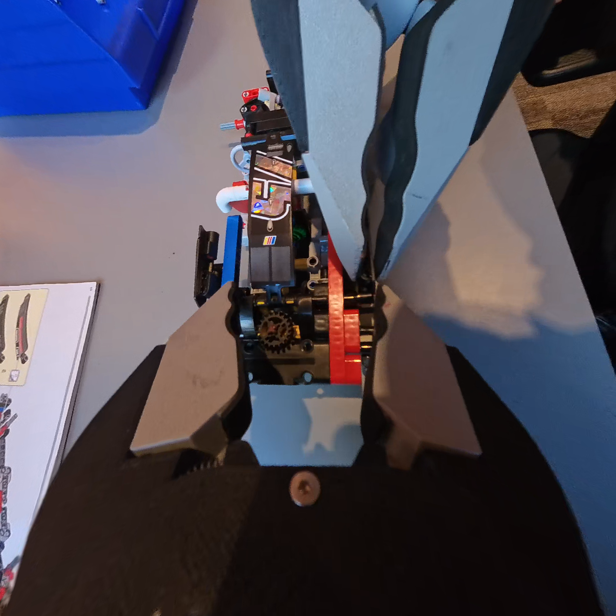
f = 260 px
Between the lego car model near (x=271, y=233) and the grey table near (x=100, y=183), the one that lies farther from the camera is the grey table.
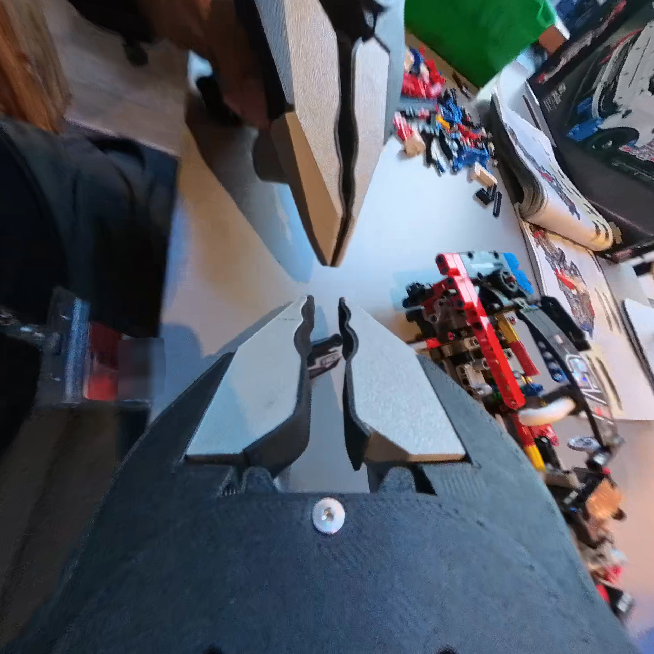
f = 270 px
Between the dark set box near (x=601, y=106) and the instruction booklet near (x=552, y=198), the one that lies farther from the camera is the dark set box.
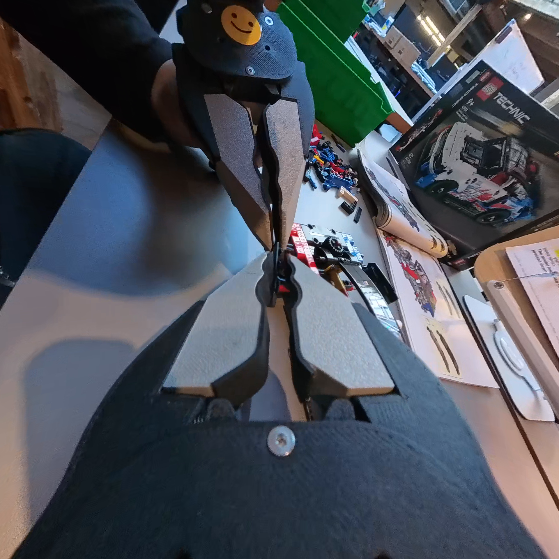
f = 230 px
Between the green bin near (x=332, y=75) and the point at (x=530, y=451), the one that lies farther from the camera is the green bin near (x=332, y=75).
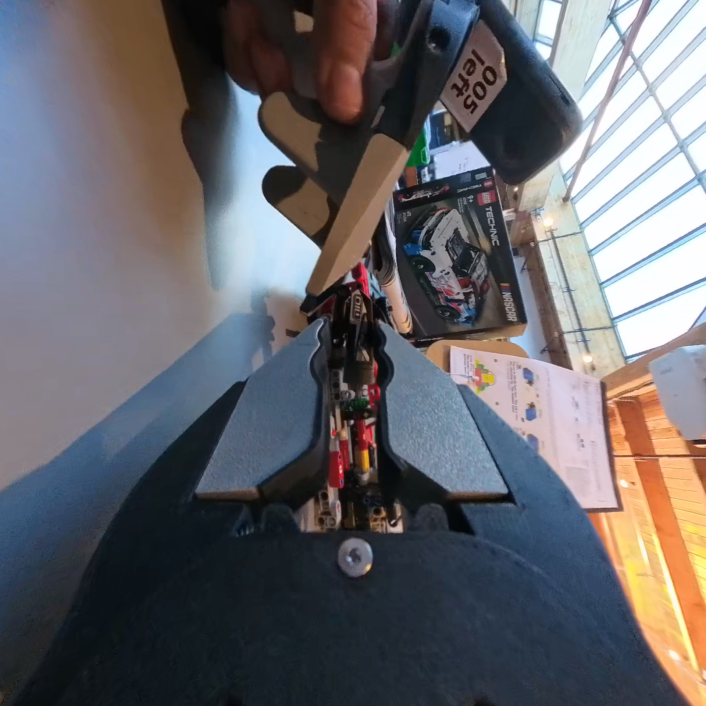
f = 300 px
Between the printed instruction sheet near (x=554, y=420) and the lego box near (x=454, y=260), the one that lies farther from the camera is the lego box.
